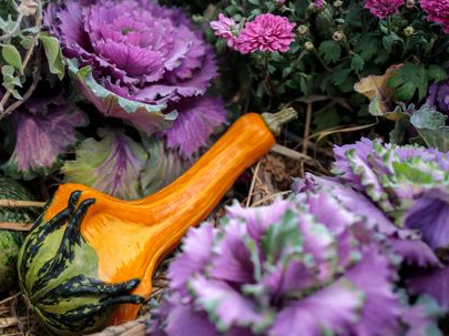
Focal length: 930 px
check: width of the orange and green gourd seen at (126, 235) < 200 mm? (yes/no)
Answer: yes
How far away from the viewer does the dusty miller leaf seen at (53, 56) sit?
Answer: 664 mm
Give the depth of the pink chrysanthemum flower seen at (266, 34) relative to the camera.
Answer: 688 mm
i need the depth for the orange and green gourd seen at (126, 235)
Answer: 684 mm
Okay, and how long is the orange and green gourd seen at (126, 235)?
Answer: 233 mm
